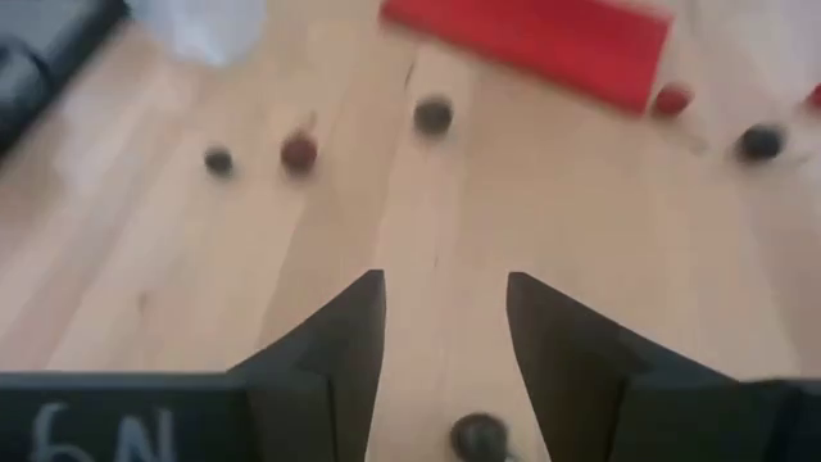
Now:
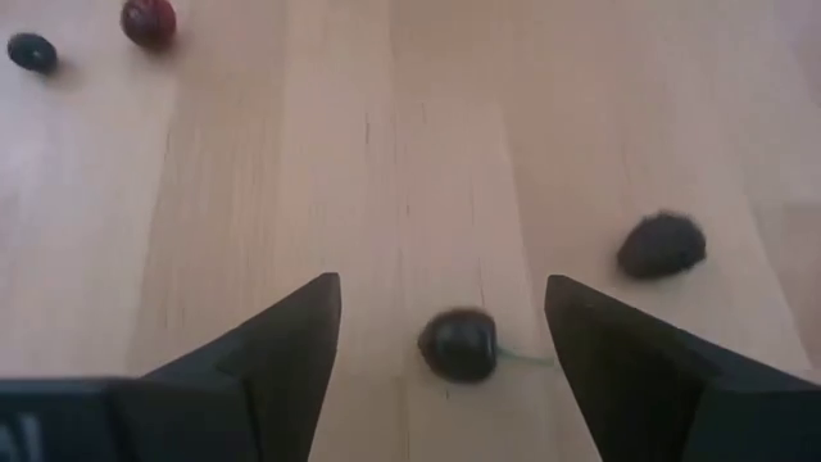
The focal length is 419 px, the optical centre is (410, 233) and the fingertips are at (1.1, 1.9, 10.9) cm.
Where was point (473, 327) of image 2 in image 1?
[493, 432]
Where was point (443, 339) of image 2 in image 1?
[468, 436]
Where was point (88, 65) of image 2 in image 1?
[250, 174]
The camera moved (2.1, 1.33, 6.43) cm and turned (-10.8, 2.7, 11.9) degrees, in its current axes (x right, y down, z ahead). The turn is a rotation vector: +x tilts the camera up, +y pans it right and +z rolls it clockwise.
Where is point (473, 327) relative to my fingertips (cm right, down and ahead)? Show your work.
In image 1: (493, 432)
Lens distortion: small
Without the rotation = (493, 432) rotated by (10.8, -2.7, -11.9) degrees = (497, 324)
Shift in x = 497 - 473 = 24 px
Pixels from centre = 497 - 410 = 87 px
Depth = (focal length * move right - pixels from centre * move ahead) / shift = (419 * 2.1 - 87 * 6.43) / 24 = (879.9 - 559.41) / 24 = 320.49 / 24 = 13.4 cm
Right of the camera = (x - centre x) * depth / focal length = (473 - 410) * 13.4 / 419 = 2.0 cm
Down from the camera = (y - centre y) * depth / focal length = (327 - 233) * 13.4 / 419 = 3.0 cm
Offset = (right, down, depth) - fingertips = (2.0, 3.0, 13.4) - (1.1, 1.9, 10.9) = (0.9, 1.1, 2.5) cm
Would the fingertips close on that exact spot? no
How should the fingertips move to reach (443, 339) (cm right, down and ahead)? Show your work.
In image 1: (468, 436)
Lens distortion: small
Without the rotation = (468, 436) rotated by (10.8, -2.7, -11.9) degrees = (475, 332)
Shift in x = 475 - 443 = 32 px
Pixels from centre = 475 - 410 = 65 px
Depth = (focal length * move right - pixels from centre * move ahead) / shift = (419 * 2.1 - 65 * 6.43) / 32 = (879.9 - 417.95) / 32 = 461.95 / 32 = 14.4 cm
Right of the camera = (x - centre x) * depth / focal length = (443 - 410) * 14.4 / 419 = 1.1 cm
Down from the camera = (y - centre y) * depth / focal length = (339 - 233) * 14.4 / 419 = 3.6 cm
Offset = (right, down, depth) - fingertips = (1.1, 3.6, 14.4) - (1.1, 1.9, 10.9) = (0.0, 1.7, 3.5) cm
Would the fingertips close on that exact spot? no
